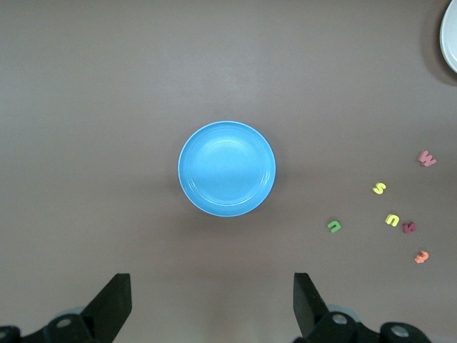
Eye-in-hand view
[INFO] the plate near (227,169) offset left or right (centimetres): 0.3 to the right
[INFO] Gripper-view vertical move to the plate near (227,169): up
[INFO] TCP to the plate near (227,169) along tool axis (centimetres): 42.0
